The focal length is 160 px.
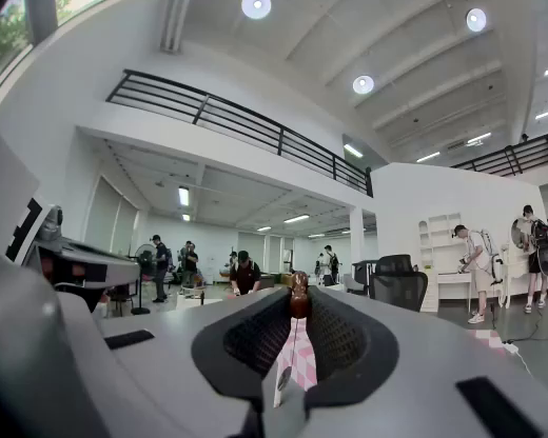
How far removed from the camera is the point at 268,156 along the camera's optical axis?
260.7 cm

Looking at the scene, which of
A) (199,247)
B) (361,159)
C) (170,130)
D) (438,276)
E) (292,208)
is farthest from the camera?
(199,247)

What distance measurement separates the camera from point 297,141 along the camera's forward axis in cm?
324.8

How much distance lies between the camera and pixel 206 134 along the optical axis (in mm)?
2132

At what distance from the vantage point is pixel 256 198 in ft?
14.120

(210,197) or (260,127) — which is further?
(210,197)

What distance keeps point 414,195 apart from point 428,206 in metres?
0.481

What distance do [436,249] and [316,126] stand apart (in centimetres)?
433.7

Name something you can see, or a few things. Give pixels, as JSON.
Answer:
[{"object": "dark brown spoon", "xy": [297, 296]}]

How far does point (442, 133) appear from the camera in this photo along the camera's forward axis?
4.081m

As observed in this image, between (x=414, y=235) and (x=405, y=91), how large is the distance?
4.993 meters

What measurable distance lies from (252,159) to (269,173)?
0.352m

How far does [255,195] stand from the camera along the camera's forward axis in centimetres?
410.6

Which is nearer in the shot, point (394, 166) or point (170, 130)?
point (170, 130)

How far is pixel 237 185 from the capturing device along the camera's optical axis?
3.621 m

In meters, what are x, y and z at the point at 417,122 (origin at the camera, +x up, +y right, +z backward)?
(3.929, 5.727, -4.218)

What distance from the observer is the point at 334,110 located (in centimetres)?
408.4

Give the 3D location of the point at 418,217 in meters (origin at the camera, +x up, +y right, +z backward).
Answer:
(-0.014, 3.414, -2.874)
